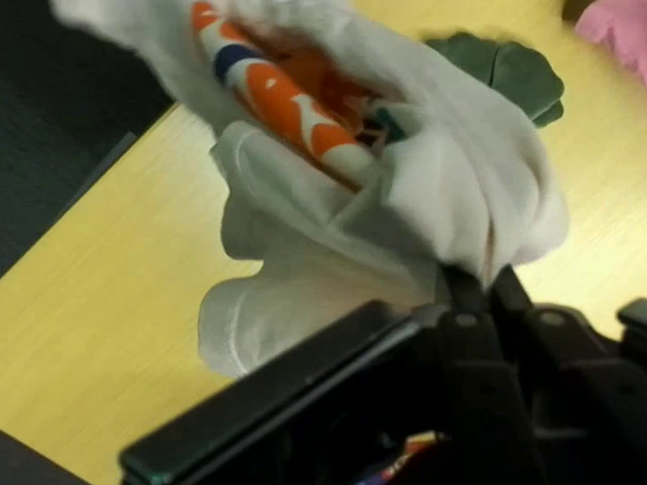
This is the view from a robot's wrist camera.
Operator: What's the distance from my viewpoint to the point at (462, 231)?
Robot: Roughly 152 mm
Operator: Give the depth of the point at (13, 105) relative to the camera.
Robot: Roughly 1164 mm
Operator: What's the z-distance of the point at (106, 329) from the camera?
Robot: Roughly 535 mm
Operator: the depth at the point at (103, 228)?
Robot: Roughly 504 mm
